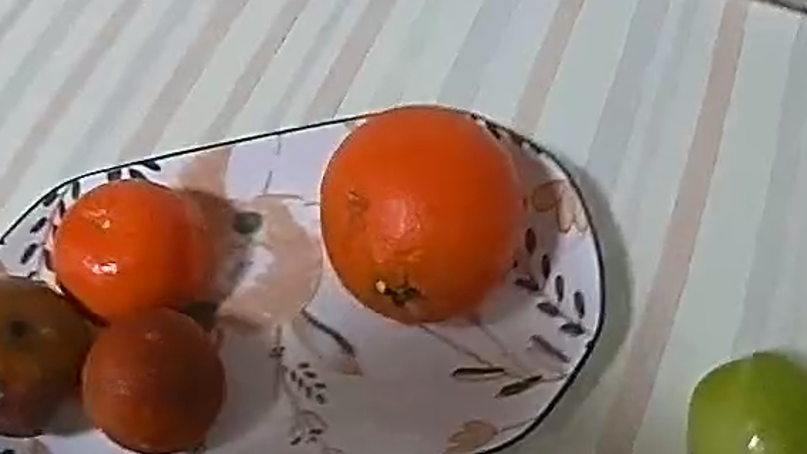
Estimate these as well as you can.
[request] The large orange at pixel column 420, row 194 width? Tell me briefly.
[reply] I'd estimate 7.3 centimetres.
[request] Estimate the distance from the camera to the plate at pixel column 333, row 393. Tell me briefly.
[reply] 35.5 centimetres from the camera.
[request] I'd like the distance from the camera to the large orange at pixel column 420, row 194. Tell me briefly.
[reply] It's about 30.2 centimetres away.
